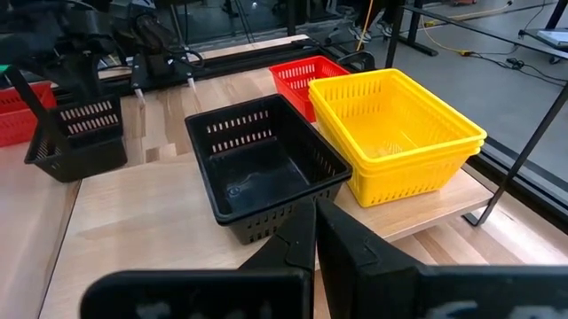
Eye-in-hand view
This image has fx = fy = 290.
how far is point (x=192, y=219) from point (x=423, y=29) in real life 4.108 m.
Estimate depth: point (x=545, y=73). 2.603 m.
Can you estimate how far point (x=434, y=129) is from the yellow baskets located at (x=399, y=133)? 0.060 m.
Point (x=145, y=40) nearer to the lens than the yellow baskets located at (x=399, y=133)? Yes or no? No.
